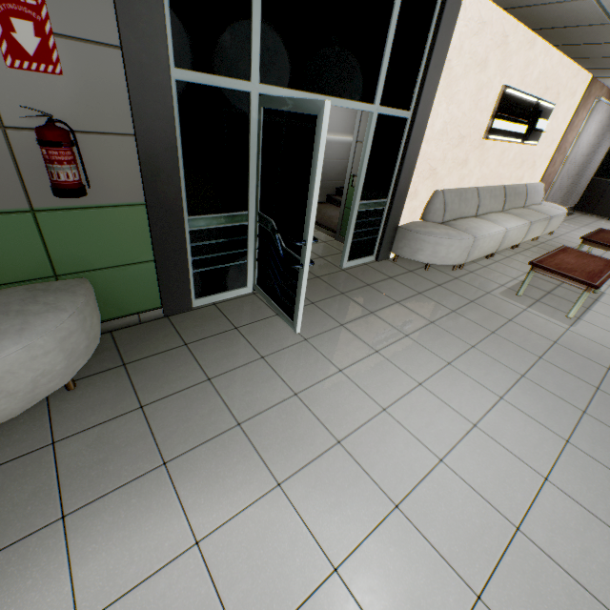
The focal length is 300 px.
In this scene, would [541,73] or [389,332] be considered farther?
[541,73]

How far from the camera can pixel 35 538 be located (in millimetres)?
1484

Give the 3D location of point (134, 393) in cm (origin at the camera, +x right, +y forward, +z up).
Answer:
(-126, 226, -65)

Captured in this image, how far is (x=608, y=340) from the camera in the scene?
12.1ft

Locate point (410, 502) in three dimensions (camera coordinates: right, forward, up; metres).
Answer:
(0.63, 1.83, -1.19)

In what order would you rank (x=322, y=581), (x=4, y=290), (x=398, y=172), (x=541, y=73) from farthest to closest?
(x=541, y=73)
(x=398, y=172)
(x=4, y=290)
(x=322, y=581)

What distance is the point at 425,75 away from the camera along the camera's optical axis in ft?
12.0

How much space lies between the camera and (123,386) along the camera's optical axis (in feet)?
7.55

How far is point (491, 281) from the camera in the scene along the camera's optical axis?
4.80 metres

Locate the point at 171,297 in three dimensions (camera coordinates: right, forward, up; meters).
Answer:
(-1.33, 3.02, 0.07)

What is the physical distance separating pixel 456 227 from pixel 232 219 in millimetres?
3702

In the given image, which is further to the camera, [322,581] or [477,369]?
[477,369]

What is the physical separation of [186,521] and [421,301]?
3.41 m

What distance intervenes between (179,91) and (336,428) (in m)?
2.78

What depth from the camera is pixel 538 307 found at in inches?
166

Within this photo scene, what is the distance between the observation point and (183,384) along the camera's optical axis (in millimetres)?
2383

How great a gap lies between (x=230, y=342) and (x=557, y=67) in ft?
24.8

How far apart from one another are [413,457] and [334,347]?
3.90 feet

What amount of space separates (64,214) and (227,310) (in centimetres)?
158

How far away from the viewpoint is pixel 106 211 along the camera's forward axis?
2359mm

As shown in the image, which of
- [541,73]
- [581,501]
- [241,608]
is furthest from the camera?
[541,73]

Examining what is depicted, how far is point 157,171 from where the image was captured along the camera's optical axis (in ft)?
7.94

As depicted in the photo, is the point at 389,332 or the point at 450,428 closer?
the point at 450,428
